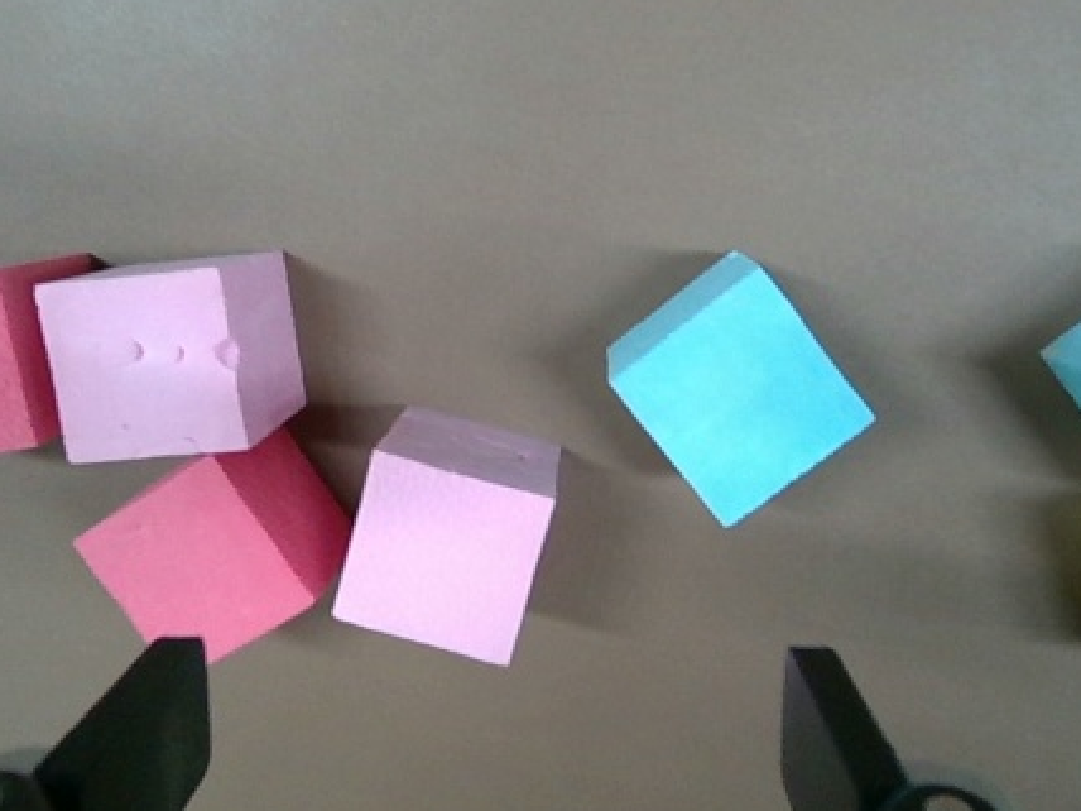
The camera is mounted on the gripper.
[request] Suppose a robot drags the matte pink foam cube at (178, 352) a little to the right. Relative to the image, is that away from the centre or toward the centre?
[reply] Toward the centre
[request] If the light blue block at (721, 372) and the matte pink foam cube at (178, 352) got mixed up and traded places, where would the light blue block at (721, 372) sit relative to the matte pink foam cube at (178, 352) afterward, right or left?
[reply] Left
